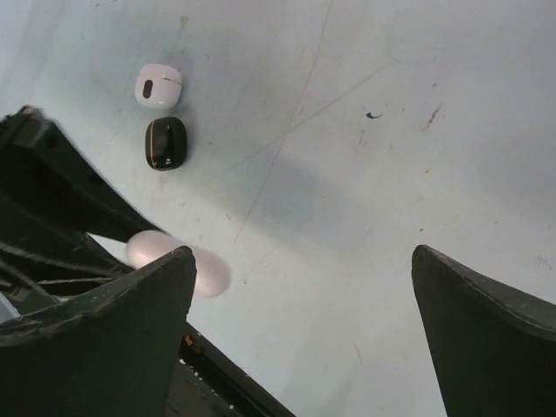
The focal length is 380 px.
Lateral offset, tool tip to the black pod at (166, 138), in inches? Left: 5.3 inches.
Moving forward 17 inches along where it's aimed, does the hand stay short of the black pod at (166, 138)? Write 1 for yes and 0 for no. 0
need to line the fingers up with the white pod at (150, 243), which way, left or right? Left.
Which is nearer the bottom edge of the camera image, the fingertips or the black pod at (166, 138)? The fingertips.
